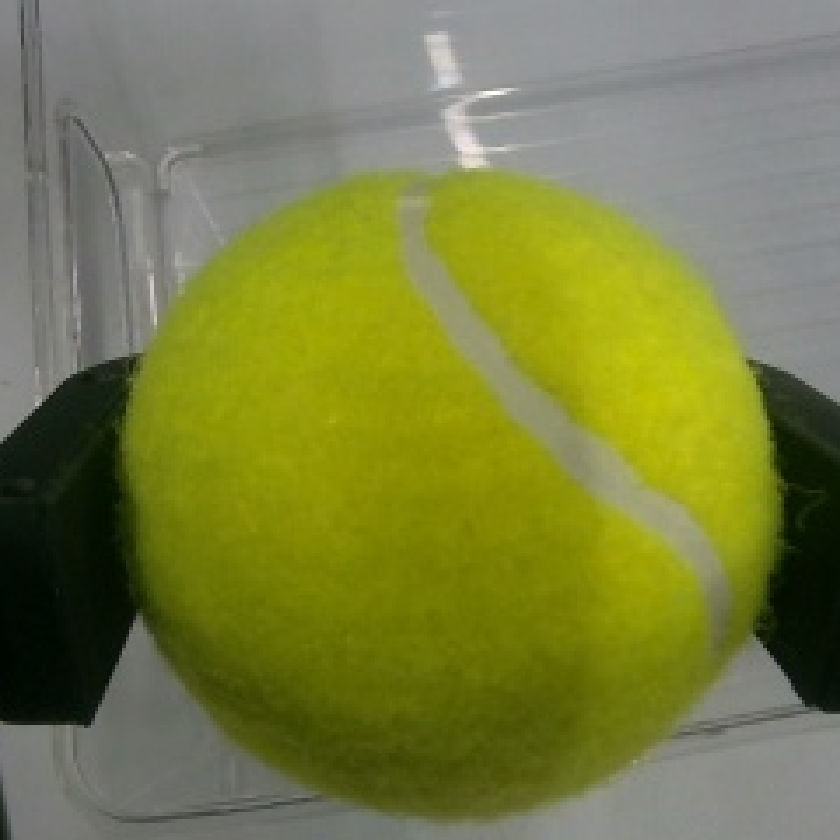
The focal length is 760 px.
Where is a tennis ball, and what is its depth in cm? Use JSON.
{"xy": [446, 474], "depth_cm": 6.4}
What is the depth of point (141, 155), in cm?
21.1
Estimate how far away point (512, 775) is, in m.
0.066
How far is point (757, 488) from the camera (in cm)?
7.4
